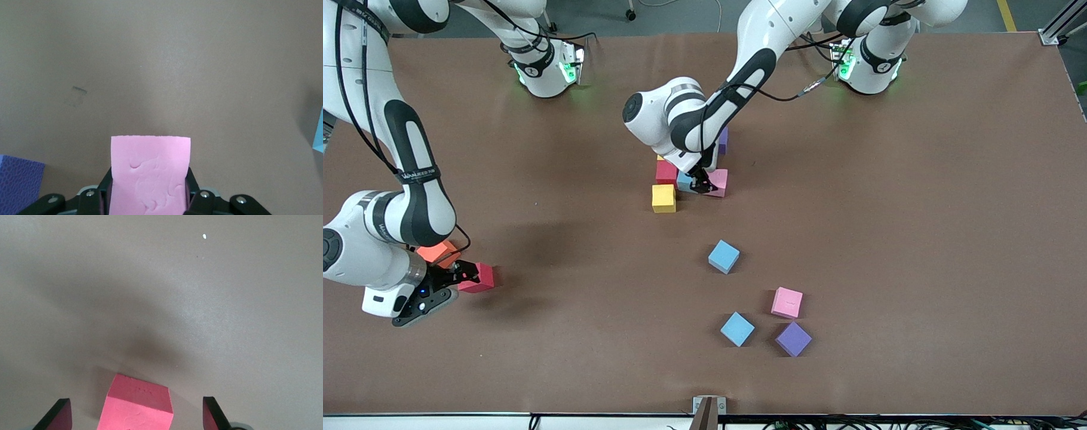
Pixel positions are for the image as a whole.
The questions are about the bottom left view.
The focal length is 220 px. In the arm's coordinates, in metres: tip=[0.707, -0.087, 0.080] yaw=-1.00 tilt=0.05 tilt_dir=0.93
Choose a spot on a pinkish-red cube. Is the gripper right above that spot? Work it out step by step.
Pinkish-red cube: pixel (133, 423)
Spot straight below the gripper: (142, 368)
Offset right in the image ≈ -0.005 m
Offset up in the image ≈ -0.031 m
Image right, in the arm's axes = (cos(yaw), sin(yaw)) = (cos(-1.00), sin(-1.00)) = (0.540, -0.841)
Image up, in the arm's axes = (-sin(yaw), cos(yaw)) = (0.841, 0.540)
Move = offset right × image right + offset up × image up = -0.005 × (0.540, -0.841) + (-0.031) × (0.841, 0.540) = (-0.029, -0.013) m
Goal = tip + move = (0.707, -0.087) + (-0.029, -0.013) = (0.678, -0.100) m
Length of the move = √((-0.029)² + (-0.013)²) = 0.032 m
Lined up (within 0.02 m)? 0.032 ≥ 0.02, so no
